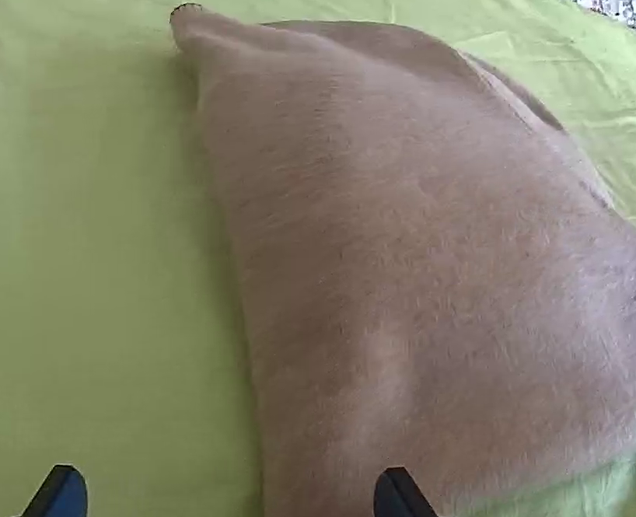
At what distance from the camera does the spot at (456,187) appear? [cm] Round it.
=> It's 21 centimeters away.
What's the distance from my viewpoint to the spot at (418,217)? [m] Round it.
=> Looks like 0.20 meters.
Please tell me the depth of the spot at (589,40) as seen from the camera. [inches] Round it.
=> Roughly 19 inches.
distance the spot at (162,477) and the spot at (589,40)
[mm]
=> That's roughly 630 millimeters.
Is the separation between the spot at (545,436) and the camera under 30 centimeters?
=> yes
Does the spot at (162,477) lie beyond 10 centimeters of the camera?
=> yes
